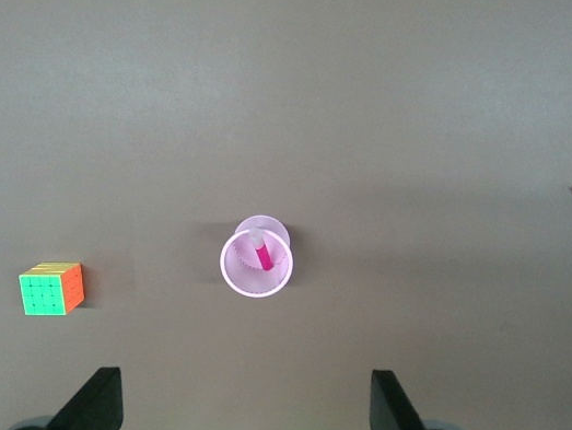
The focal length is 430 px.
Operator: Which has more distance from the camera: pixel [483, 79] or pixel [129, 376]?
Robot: pixel [129, 376]
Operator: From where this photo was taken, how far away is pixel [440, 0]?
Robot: around 55.4 cm
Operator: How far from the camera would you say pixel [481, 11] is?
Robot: around 55.7 cm
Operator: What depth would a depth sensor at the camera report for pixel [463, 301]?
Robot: around 63.2 cm
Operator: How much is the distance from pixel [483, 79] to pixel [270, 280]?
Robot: around 38.9 cm
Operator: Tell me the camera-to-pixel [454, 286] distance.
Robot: around 62.7 cm
